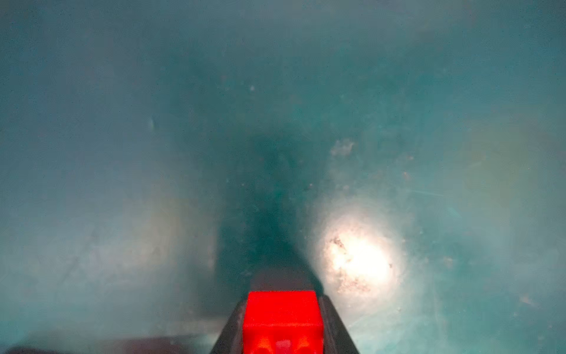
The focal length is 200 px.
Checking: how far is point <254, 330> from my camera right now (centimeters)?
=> Approximately 7.4 cm.
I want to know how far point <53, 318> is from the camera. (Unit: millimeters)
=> Approximately 97 mm.
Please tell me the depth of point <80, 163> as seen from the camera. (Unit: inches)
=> Approximately 3.2 in.
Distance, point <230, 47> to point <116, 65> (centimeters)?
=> Approximately 4.3 cm.
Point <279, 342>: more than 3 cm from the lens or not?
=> Yes.
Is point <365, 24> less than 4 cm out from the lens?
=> No.
